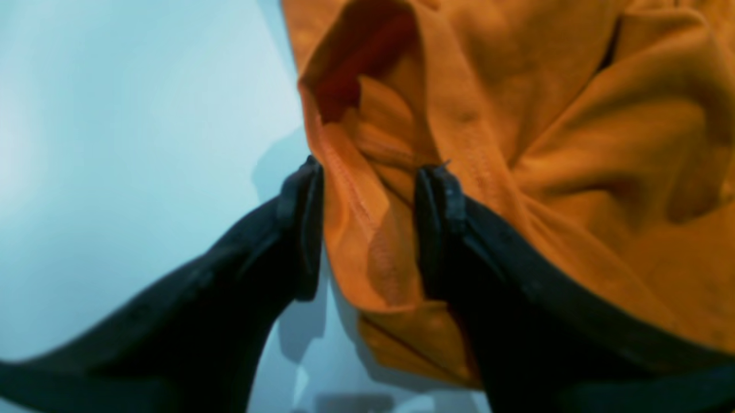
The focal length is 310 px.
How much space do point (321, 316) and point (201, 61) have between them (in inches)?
4.86

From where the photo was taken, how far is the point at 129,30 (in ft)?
0.428

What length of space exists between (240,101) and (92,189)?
0.071 meters

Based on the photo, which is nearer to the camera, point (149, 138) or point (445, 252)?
point (445, 252)

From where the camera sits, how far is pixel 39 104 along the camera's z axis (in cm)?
12.3

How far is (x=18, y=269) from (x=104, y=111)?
0.072m

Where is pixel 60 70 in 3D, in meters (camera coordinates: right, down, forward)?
(-0.128, -0.057, 0.125)

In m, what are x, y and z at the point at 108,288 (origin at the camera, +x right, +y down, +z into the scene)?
(-0.110, 0.033, 0.128)

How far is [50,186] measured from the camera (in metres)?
0.124

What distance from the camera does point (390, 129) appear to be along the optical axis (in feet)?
0.420

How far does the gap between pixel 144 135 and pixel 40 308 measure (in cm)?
8.1

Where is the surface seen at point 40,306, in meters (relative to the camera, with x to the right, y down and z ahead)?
(-0.134, 0.039, 0.123)

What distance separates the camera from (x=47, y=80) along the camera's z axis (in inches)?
4.87

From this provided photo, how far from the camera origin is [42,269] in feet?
0.407

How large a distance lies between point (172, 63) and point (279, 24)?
49mm

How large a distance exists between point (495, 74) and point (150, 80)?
144 millimetres

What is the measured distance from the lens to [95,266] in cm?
12.8

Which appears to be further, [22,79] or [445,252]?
[22,79]

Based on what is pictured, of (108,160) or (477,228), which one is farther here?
(108,160)

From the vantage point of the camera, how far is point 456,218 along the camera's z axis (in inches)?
3.08

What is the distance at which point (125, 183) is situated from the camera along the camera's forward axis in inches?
5.12
